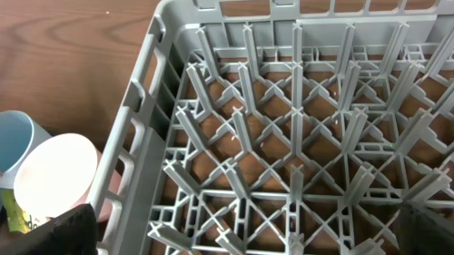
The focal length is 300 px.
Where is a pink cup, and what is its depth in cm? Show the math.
Pixel: (54, 176)
Edges: (41, 215), (70, 133)
Span in pixels = √((70 - 41)² + (215 - 133)²) = 87 px
Real span ≈ 7.6 cm
Distance = focal length × real span / span in pixels = 300 × 7.6 / 87 = 26.2 cm
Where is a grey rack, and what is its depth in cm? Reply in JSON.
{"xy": [206, 57], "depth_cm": 37.0}
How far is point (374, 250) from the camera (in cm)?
20.2
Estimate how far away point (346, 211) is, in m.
0.284
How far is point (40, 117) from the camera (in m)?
0.412
